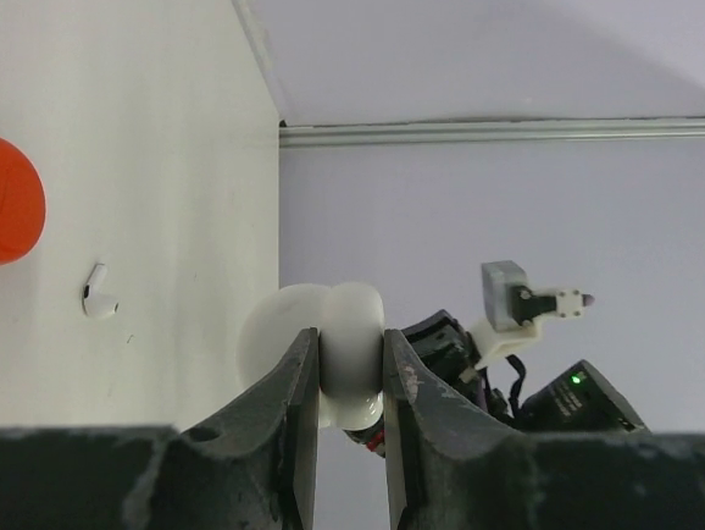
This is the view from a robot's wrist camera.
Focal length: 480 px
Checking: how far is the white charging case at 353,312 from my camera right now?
about 0.143 m
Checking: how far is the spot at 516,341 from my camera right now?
about 0.308 m
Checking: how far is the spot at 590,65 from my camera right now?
about 0.713 m
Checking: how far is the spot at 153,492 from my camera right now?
about 0.033 m
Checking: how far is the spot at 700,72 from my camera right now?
about 0.734 m
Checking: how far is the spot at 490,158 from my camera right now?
about 0.891 m
